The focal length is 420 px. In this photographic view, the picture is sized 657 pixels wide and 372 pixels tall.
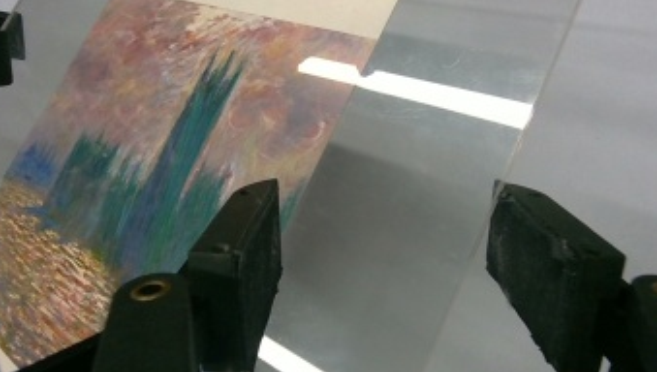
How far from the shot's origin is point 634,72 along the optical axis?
16.7cm

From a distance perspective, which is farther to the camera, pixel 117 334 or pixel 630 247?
pixel 630 247

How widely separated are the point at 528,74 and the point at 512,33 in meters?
0.025

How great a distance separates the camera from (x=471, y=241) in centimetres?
16.8

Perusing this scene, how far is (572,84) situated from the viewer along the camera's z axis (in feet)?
0.576

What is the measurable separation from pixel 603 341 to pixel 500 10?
18.1 cm

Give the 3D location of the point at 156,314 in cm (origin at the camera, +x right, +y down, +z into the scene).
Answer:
(-2.5, 1.9, 6.2)

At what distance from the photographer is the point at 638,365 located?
0.059 metres

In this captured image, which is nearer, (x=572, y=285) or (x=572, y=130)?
(x=572, y=285)

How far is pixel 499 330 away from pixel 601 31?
138mm

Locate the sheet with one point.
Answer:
(435, 148)

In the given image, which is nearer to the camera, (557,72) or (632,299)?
(632,299)

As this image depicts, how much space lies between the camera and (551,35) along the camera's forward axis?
0.617 feet

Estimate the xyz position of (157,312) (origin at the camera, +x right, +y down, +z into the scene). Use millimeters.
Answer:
(-25, 19, 63)

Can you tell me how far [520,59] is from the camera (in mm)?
190

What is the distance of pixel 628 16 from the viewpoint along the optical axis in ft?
0.580

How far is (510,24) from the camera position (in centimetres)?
19.8

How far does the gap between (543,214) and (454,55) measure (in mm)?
142
